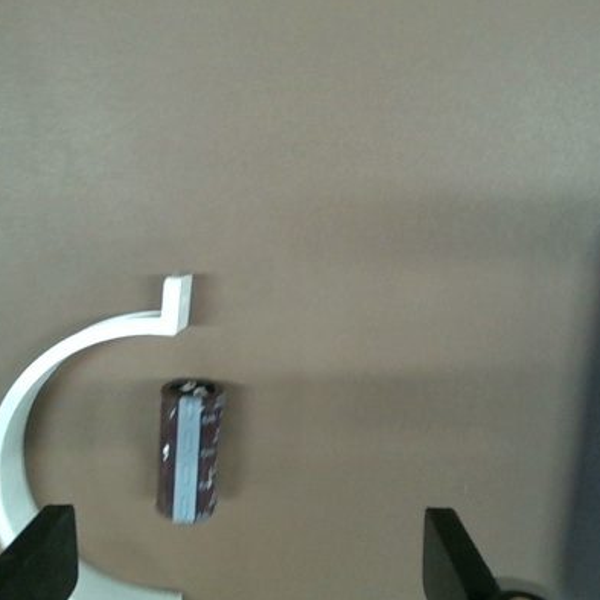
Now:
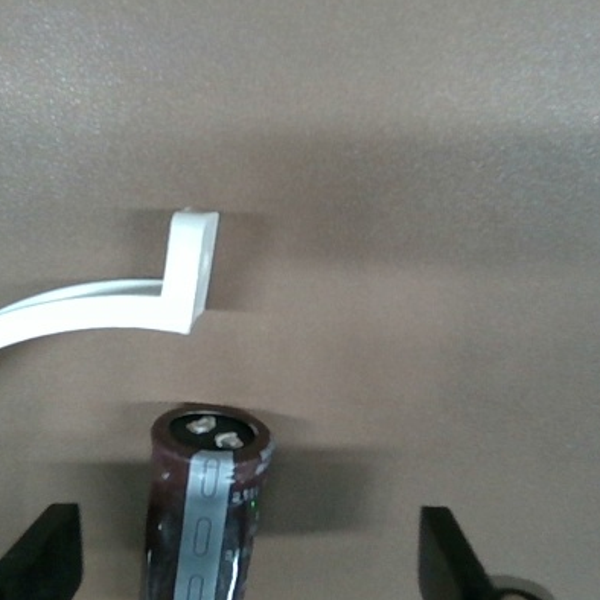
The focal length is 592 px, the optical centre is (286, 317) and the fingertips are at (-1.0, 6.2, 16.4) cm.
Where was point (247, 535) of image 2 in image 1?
[213, 441]
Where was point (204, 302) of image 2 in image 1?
[186, 321]
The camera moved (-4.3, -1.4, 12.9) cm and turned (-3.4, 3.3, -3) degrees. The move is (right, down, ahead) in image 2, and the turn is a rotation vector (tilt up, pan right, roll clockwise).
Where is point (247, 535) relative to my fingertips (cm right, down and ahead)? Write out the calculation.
Match in image 1: (213, 441)
Lens distortion: small
Corrected for the turn = (213, 441) rotated by (3.4, -3.3, 3) degrees = (174, 401)
Parallax in y = 401 - 535 = -134 px
Pixels from centre = 401 - 317 = 84 px
Depth = (focal length × move down - pixels from centre × move ahead) / parallax = (592 × (-1.4) - 84 × 12.9) / (-134) = (-828.8 - 1083.6) / (-134) = -1912.4 / (-134) = 14.3 cm
Right of the camera = (x - centre x) × depth / focal length = (247 - 286) × 14.3 / 592 = -0.9 cm
Down from the camera = (y - centre y) × depth / focal length = (535 - 317) × 14.3 / 592 = 5.3 cm
From the fingertips = (right, down, depth) - fingertips = (-0.9, 5.3, 14.3) - (-1.0, 6.2, 16.4) = (0.1, -0.9, -2.1) cm
Would closing now pinch that exact spot? maybe
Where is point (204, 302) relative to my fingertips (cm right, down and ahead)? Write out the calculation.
Match in image 1: (186, 321)
Lens distortion: small
Corrected for the turn = (186, 321) rotated by (3.4, -3.3, 3) degrees = (151, 279)
Parallax in x = 151 - 204 = -53 px
Pixels from centre = 151 - 286 = -135 px
Depth = (focal length × move right - pixels from centre × move ahead) / parallax = (592 × (-4.3) - (-135) × 12.9) / (-53) = (-2545.6 - (-1741.5)) / (-53) = -804.1 / (-53) = 15.2 cm
Right of the camera = (x - centre x) × depth / focal length = (204 - 286) × 15.2 / 592 = -2.1 cm
Down from the camera = (y - centre y) × depth / focal length = (302 - 317) × 15.2 / 592 = -0.4 cm
From the fingertips = (right, down, depth) - fingertips = (-2.1, -0.4, 15.2) - (-1.0, 6.2, 16.4) = (-1.1, -6.6, -1.2) cm
Would closing now pinch that exact spot? no
